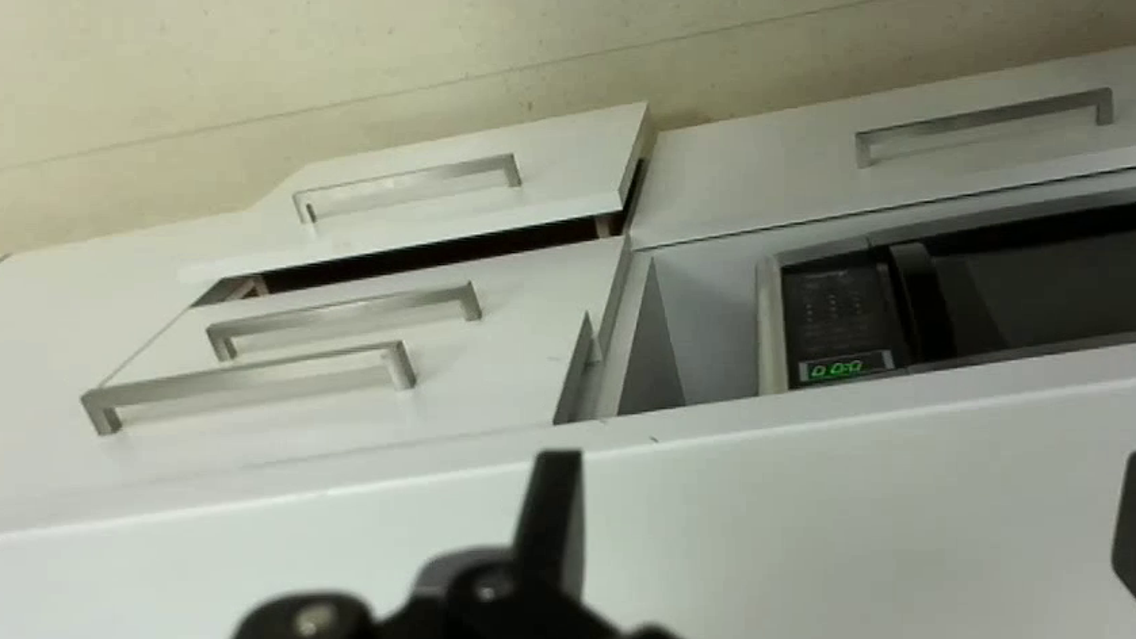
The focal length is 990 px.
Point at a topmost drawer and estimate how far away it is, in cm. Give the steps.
Location: (536, 173)
Endpoints: (239, 229), (641, 155)
Apparent size = √((641 - 239)² + (229 - 155)²) = 409 px
Actual size ≈ 46.0 cm
Distance from the camera = focal length · actual size / apparent size = 990 · 46.0 / 409 = 111.3 cm
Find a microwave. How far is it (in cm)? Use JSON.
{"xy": [933, 295], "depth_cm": 77.1}
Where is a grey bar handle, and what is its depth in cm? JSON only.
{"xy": [1083, 99], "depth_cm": 98.3}
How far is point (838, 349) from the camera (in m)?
0.731
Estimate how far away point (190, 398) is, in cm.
74.7
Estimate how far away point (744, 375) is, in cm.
101.9
